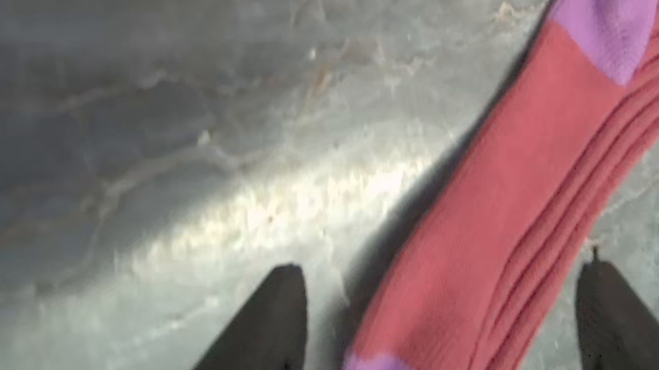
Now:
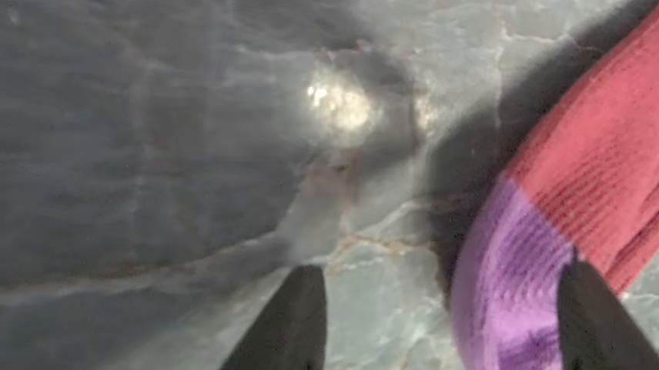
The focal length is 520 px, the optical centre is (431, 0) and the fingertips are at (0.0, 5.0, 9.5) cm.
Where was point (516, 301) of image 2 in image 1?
out of view
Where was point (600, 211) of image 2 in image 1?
[445, 345]
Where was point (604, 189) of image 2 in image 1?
[445, 327]
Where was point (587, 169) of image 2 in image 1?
[428, 314]
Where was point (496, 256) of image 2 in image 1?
out of view
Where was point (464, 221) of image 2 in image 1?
out of view
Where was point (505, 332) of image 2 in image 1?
out of view
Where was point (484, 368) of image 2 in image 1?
out of view
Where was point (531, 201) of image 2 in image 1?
[389, 355]
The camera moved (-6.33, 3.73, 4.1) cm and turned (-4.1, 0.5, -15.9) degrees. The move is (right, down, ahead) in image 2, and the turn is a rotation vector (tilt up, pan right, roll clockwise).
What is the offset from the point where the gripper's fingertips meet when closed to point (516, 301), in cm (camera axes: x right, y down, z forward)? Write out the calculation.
Same point in image 1: out of view, so can't triangulate
Depth by eye ≈ 12.4 cm
Right of the camera ≈ 2.0 cm
Down from the camera ≈ 6.7 cm
From the fingertips = (right, down, depth) - fingertips = (2.0, 6.7, 12.4) - (0.0, 5.0, 9.5) = (2.0, 1.7, 2.9) cm
Would closing now pinch that exact spot? no
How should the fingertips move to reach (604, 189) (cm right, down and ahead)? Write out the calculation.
Same point in image 1: (445, 327)
Lens distortion: small
Corrected for the turn = (445, 327) rotated by (4.1, -0.5, 15.9) degrees = (359, 269)
Parallax in x = 359 - 604 = -245 px
Pixels from centre = 359 - 431 = -72 px
Depth = (focal length × move right - pixels from centre × move ahead) / parallax = (520 × (-6.33) - (-72) × 4.1) / (-245) = (-3291.6 - (-295.2)) / (-245) = -2996.4 / (-245) = 12.2 cm
Right of the camera ≈ 4.1 cm
Down from the camera ≈ 4.2 cm
From the fingertips = (right, down, depth) - fingertips = (4.1, 4.2, 12.2) - (0.0, 5.0, 9.5) = (4.1, -0.8, 2.7) cm
Would closing now pinch that exact spot? no
